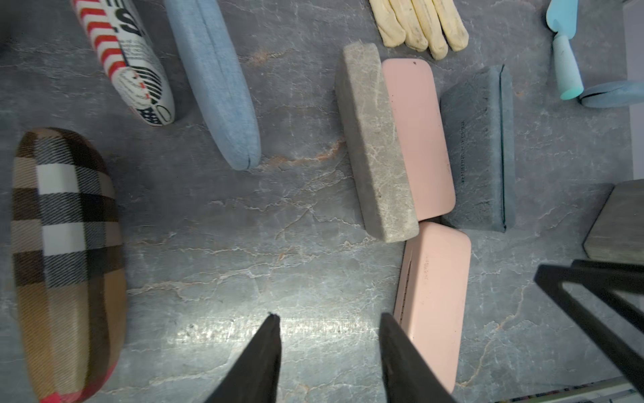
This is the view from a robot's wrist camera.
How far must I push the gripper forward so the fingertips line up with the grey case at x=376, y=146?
12.1 cm.
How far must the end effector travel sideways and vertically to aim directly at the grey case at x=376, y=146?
4.3 cm right, then 4.0 cm up.
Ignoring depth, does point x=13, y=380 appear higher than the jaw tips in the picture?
No.
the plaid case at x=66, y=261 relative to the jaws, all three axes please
14.6 cm left, then 0.1 cm up, then 3.7 cm forward.
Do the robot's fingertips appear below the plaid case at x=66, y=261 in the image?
Yes.
